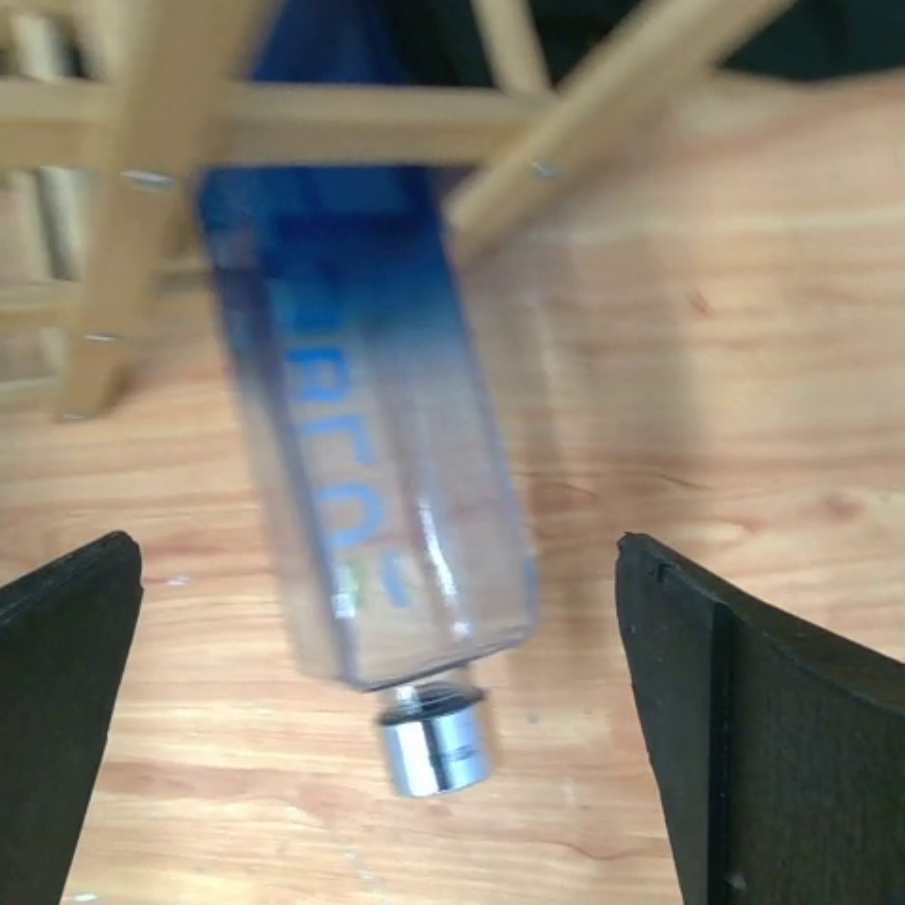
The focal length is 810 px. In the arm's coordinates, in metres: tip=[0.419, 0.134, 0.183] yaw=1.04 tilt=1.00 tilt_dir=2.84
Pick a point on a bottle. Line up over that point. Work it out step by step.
Bottle: at (402, 560)
Spot straight below the gripper: (490, 543)
Gap right in the picture ≈ -0.022 m
Gap up in the picture ≈ -0.005 m
Picture right, in the arm's axes = (cos(yaw), sin(yaw)) = (cos(1.04), sin(1.04)) = (0.506, 0.862)
Picture up, in the arm's axes = (-sin(yaw), cos(yaw)) = (-0.862, 0.506)
Move = gap right × picture right + gap up × picture up = -0.022 × (0.506, 0.862) + (-0.005) × (-0.862, 0.506) = (-0.007, -0.021) m
New position = tip + move = (0.419, 0.134) + (-0.007, -0.021) = (0.412, 0.113) m
Distance to move = √((-0.007)² + (-0.021)²) = 0.022 m
Lined up before moving (within 0.02 m)? 0.022 ≥ 0.02, so no
